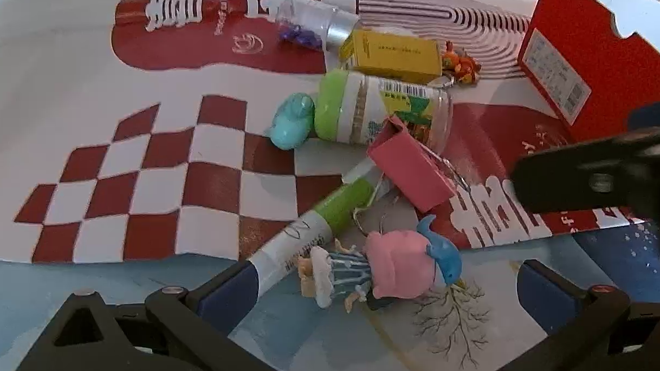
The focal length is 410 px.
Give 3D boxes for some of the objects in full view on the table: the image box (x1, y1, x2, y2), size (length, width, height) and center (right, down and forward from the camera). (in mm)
- pink toy figurine: [297, 216, 461, 313], [71, 31, 28], [22, 42, 185] mm
- green white tube: [248, 158, 390, 297], [89, 20, 20], [-5, 23, 205] mm

